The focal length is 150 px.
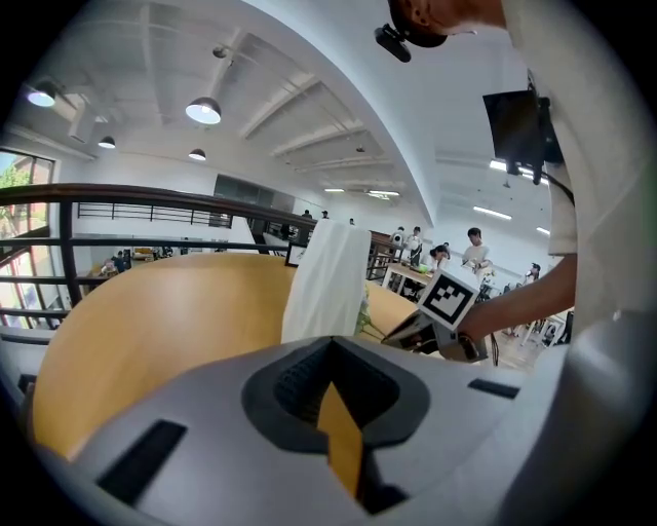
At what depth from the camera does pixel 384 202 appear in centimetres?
470.2

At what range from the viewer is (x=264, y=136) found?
11.354 ft

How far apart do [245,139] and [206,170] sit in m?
1.479

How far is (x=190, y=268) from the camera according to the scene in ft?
1.159

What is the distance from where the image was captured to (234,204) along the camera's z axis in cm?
56.3

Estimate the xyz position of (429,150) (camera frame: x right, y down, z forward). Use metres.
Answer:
(1.706, -1.914, 2.018)

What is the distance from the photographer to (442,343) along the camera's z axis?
0.178m

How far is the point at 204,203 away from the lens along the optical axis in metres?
0.480

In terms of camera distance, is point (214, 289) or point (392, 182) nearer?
point (214, 289)

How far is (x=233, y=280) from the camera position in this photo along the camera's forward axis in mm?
382

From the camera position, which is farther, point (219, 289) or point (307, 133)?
point (307, 133)

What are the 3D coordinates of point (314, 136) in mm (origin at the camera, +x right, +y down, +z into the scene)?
(-340, -3086, 3146)

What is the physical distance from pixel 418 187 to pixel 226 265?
2597mm

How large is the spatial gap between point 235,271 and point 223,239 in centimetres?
476.0

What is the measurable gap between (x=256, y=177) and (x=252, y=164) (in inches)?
16.17

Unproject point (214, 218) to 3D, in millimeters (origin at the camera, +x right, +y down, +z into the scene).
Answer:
(-3495, -1379, 4029)

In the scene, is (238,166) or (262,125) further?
(238,166)

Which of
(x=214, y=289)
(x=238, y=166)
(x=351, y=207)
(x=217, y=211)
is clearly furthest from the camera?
(x=351, y=207)

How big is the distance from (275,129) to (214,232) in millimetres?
3331

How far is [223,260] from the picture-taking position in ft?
1.579

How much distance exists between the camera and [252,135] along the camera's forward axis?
3416 mm

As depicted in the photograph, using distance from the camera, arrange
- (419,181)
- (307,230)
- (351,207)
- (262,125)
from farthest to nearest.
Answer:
1. (351,207)
2. (262,125)
3. (419,181)
4. (307,230)

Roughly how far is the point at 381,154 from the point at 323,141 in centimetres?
140.1
